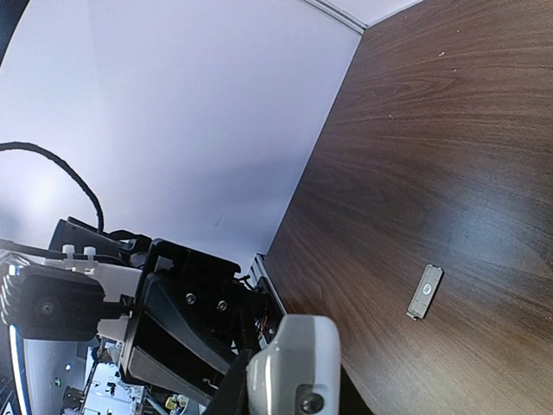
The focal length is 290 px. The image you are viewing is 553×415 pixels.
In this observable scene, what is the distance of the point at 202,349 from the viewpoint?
0.118 meters

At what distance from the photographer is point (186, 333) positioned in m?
0.124

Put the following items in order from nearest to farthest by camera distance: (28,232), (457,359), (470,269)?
(457,359)
(470,269)
(28,232)

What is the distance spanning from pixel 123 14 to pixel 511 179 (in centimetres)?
85.7

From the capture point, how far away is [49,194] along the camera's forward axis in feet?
2.036

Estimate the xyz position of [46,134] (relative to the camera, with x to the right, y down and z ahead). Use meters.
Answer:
(-0.618, -0.188, 0.586)

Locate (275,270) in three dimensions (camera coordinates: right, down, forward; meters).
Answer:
(-0.013, 0.151, 0.680)

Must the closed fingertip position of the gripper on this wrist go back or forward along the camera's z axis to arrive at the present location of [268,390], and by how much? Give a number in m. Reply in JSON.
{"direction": "back", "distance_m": 0.034}

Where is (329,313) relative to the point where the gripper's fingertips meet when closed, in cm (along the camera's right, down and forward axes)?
(7.4, 11.1, 33.6)

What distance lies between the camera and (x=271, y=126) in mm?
742

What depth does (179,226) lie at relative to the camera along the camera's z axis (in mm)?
742

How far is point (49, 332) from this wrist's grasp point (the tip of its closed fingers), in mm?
117

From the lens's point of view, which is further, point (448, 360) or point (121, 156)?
point (121, 156)

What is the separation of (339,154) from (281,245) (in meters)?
0.257

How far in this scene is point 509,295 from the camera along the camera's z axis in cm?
19.2

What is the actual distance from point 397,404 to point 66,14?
3.406ft

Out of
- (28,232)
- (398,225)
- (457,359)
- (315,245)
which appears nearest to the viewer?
(457,359)

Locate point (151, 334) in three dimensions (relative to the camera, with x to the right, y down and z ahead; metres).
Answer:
(-0.072, 0.072, 0.143)

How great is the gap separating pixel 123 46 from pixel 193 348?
29.75 inches

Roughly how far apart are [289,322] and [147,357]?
0.371ft

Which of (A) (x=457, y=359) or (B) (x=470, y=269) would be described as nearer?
(A) (x=457, y=359)

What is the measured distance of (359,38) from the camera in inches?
29.08

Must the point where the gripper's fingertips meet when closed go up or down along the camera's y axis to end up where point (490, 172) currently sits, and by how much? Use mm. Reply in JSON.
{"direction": "up", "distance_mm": 89}

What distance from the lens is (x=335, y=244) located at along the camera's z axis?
1.599ft

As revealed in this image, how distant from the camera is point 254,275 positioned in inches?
31.19

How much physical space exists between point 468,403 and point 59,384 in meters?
5.119
